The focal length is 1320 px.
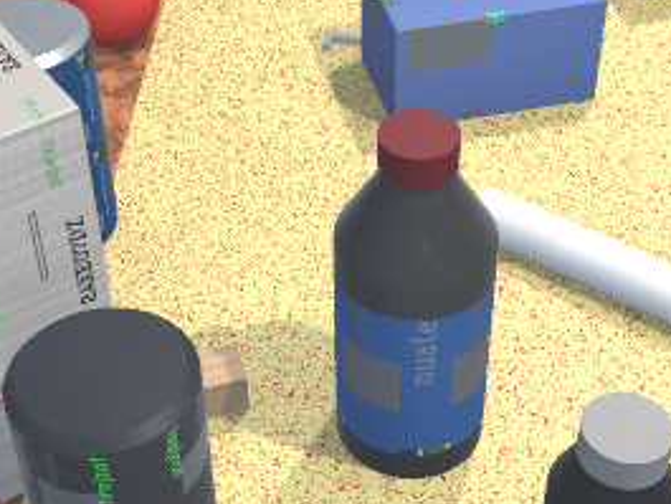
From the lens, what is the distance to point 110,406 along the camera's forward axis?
1.395 ft

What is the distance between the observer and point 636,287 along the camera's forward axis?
61.2 centimetres

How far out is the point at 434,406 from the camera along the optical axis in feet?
1.728

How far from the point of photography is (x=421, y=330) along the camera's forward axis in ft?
1.630

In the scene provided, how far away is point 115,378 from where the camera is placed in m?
0.434

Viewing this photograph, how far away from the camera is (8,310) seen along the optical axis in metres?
0.488

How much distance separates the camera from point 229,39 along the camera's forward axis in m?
0.804
